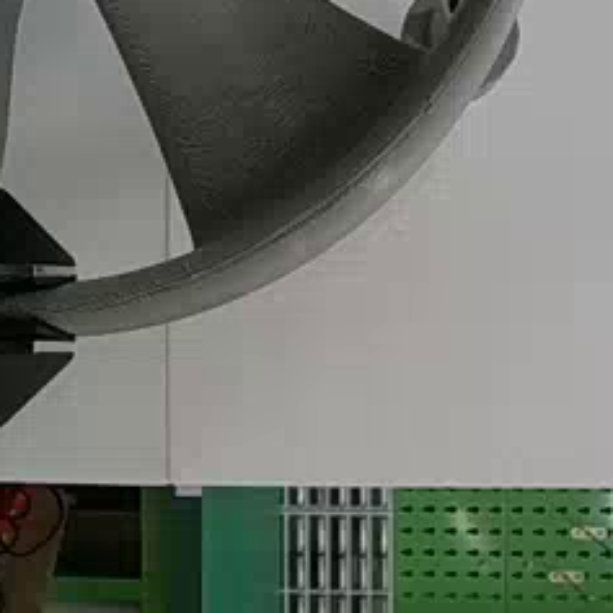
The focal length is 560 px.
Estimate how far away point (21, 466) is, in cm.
42.1
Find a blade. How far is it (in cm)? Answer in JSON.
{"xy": [270, 76], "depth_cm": 15.6}
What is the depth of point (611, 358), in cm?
40.0
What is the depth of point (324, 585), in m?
1.108
